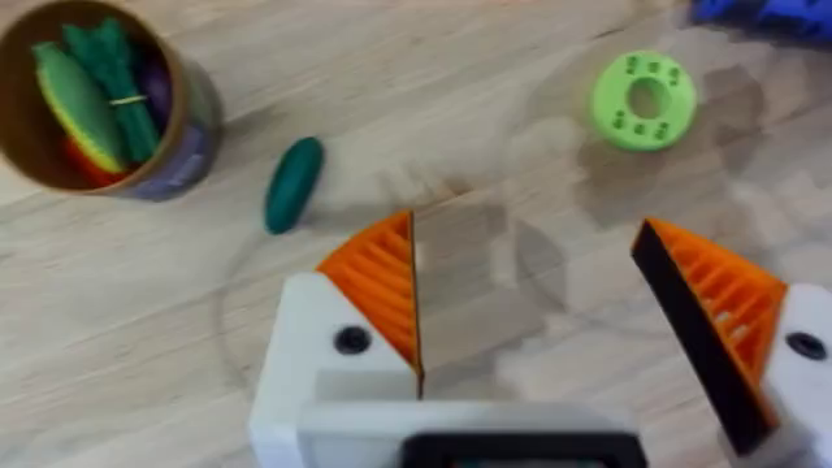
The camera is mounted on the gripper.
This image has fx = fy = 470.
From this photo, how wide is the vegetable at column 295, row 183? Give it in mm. 36
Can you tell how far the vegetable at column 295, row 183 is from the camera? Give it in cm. 40.6
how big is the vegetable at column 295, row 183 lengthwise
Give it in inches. 3.6
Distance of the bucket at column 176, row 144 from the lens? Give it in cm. 36.4
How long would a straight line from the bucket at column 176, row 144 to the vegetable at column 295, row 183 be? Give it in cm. 9.5
